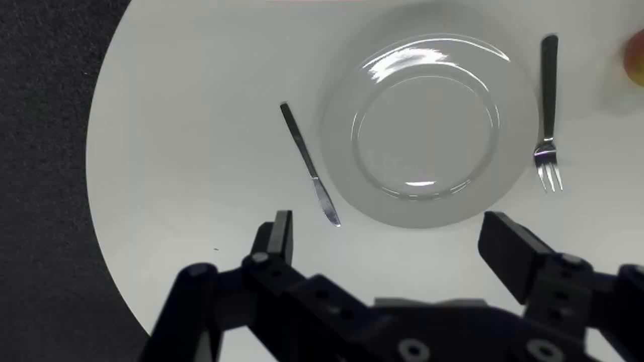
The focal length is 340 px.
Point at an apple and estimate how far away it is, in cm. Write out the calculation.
Pixel: (636, 57)
Opposite edges: (632, 35), (632, 81)
Span in pixels = 81 − 35 = 46 px
Real span ≈ 4.7 cm
Depth = focal length × real span ÷ span in pixels = 340 × 4.7 ÷ 46 = 34.7 cm
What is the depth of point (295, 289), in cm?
9.3
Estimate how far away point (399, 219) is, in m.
0.48
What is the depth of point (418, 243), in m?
0.52
